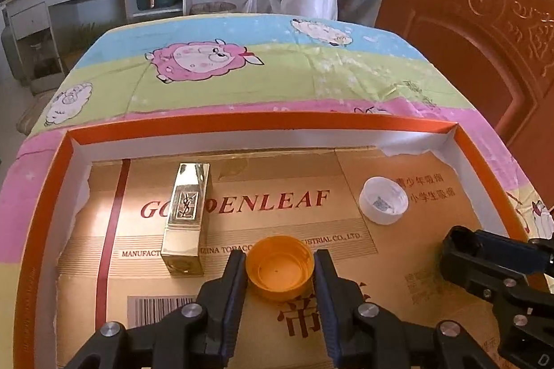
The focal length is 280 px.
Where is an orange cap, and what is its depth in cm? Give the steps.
Position in the image: (279, 272)
Edges: (279, 235), (279, 303)
Apparent size = 303 − 235 = 68 px
True size ≈ 3.2 cm
Distance from the camera = focal length × true size / apparent size = 280 × 3.2 / 68 = 13.2 cm
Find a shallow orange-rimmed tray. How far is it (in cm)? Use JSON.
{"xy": [239, 120], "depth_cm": 16.5}
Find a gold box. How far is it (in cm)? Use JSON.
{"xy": [187, 216], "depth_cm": 12.5}
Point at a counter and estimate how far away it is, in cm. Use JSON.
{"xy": [328, 84], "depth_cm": 26.3}
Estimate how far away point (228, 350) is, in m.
0.07
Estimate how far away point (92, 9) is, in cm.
114.2
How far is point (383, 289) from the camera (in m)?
0.13
